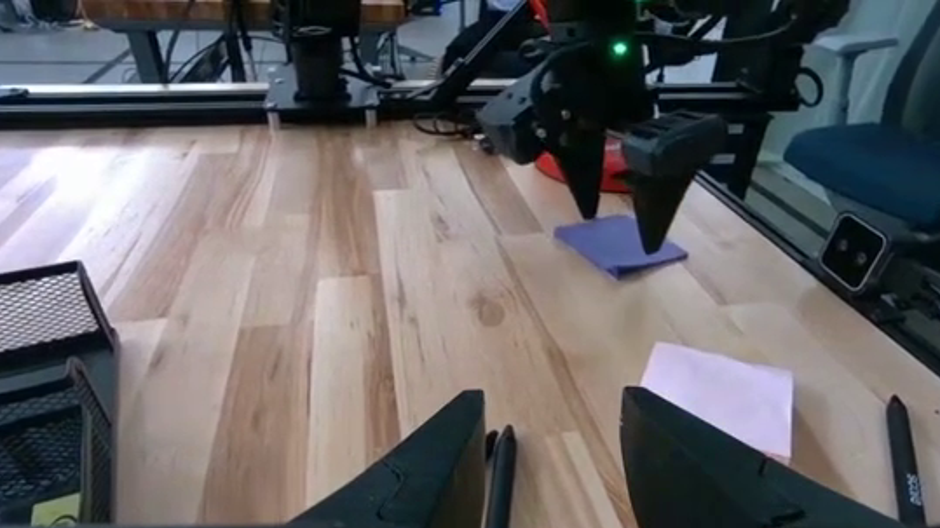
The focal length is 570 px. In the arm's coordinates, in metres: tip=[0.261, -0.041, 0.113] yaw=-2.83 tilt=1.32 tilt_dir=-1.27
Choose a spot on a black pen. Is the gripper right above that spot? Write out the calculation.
Black pen: pixel (902, 455)
Going straight down, the gripper lands: below the image
Offset right in the image: about 0.193 m
Offset up in the image: about 0.114 m
Image right, in the arm's axes = (cos(yaw), sin(yaw)) = (cos(-2.83), sin(-2.83)) = (-0.952, -0.307)
Image up, in the arm's axes = (-sin(yaw), cos(yaw)) = (0.307, -0.952)
Move = offset right * image right + offset up * image up = 0.193 * (-0.952, -0.307) + 0.114 * (0.307, -0.952) = (-0.149, -0.168) m
Target = tip + move = (0.261, -0.041) + (-0.149, -0.168) = (0.112, -0.209) m
Length of the move = sqrt((-0.149)^2 + (-0.168)^2) = 0.225 m
Lined up (within 0.02 m)? 0.225 >= 0.02, so no
